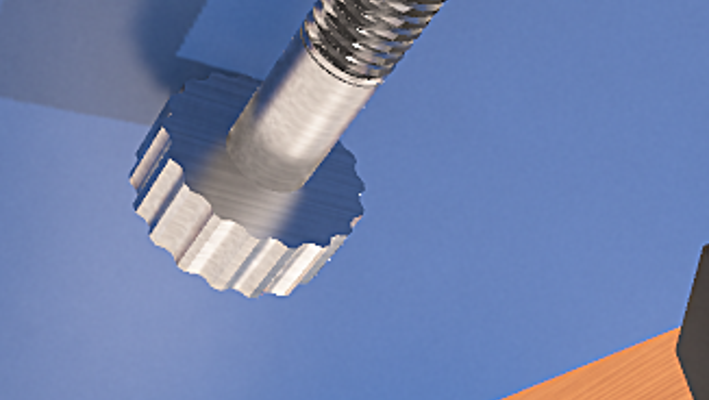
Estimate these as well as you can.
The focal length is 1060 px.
Give me the depth of the bolt at pixel (x=264, y=159). Report lengths in cm. Round it.
Answer:
21
What's the camera depth reading for the spot at (x=175, y=170)? Report lengths in cm. Round it.
Answer:
21
How far is the bolt at pixel (x=264, y=159) located from the spot at (x=449, y=316)? Report lengths in cm. Round it.
Answer:
13
